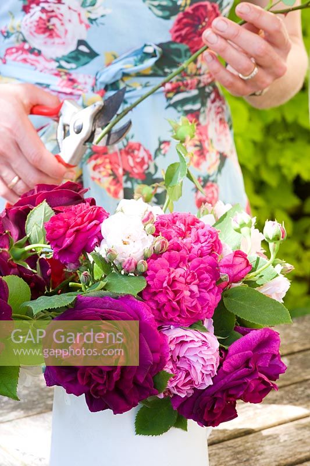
The scene depth at the pruning shears is one hundred twenty-one centimetres.
The camera sees the green leaf at (255, 306) at a depth of ninety-one centimetres.
As far as I can tell, the deep purple rose at (114, 378) is eighty-five centimetres from the camera.
Measured point to point, the green leaf at (255, 306) and the surface at (133, 165) are fifty-two centimetres apart.
In camera coordinates, the pink rose at (191, 360) has a depth of eighty-eight centimetres.
The surface at (133, 165) lies at roughly one hundred forty centimetres from the camera.
A string stretched from the pruning shears at (83, 125) to the pink rose at (191, 360) would measure forty-two centimetres.
The surface at (67, 284) appears at a camera distance of ninety-three centimetres.
